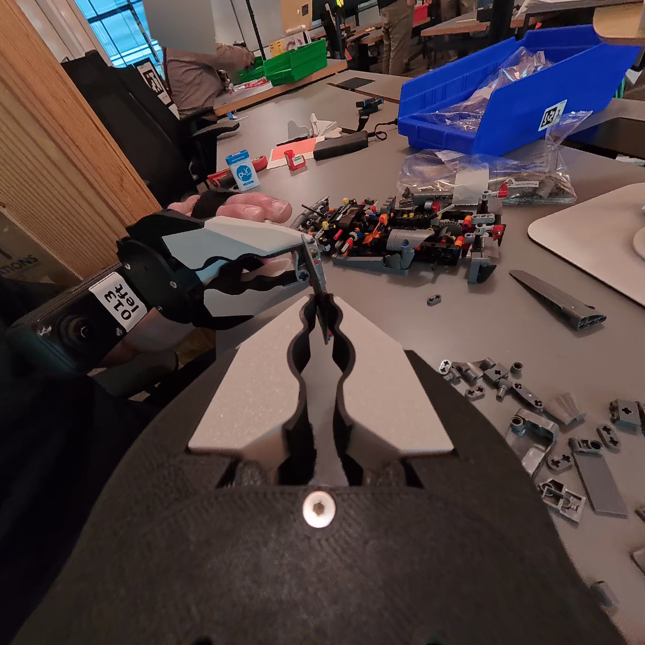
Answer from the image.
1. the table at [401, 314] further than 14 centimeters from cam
yes
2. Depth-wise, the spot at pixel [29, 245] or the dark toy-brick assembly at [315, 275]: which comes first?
dark toy-brick assembly at [315, 275]
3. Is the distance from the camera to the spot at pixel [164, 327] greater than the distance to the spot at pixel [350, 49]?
no
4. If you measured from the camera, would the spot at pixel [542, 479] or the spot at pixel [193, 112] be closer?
spot at pixel [542, 479]
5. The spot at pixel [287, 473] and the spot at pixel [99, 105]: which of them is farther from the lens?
spot at pixel [99, 105]
